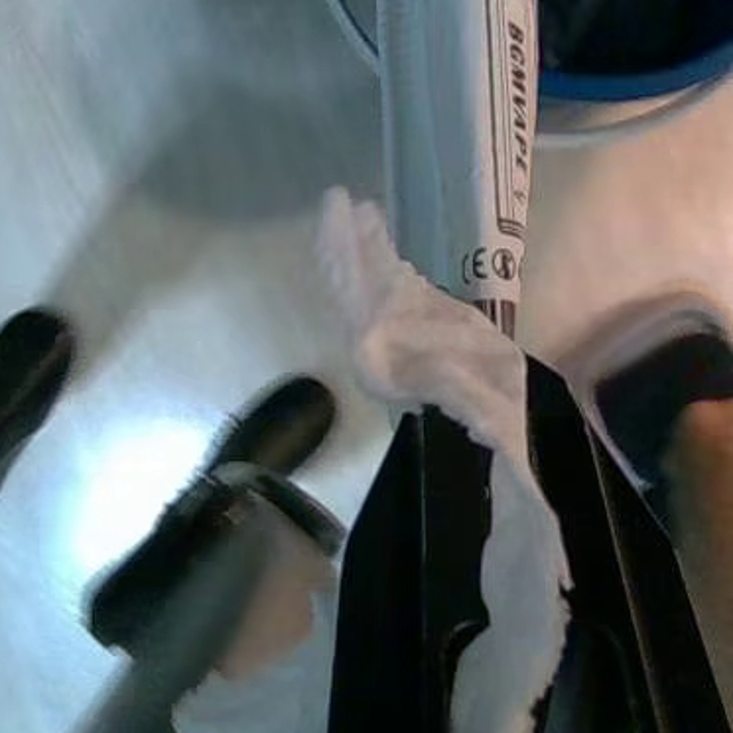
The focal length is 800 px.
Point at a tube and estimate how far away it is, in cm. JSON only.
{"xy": [448, 20], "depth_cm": 13.1}
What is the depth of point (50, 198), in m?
0.642
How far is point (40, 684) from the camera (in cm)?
63.0
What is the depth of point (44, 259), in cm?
64.1
